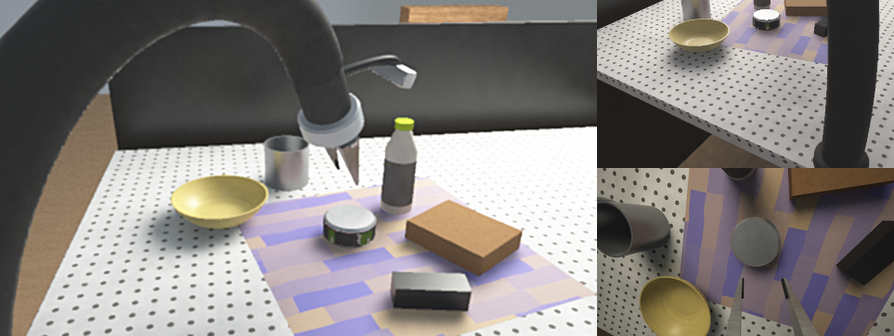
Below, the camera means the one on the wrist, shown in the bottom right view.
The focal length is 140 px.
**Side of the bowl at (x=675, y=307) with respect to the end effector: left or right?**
left

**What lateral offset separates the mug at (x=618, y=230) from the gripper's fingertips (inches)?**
left by 10.6

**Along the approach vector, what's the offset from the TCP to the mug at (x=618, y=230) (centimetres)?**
13.6

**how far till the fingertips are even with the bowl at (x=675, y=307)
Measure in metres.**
0.074

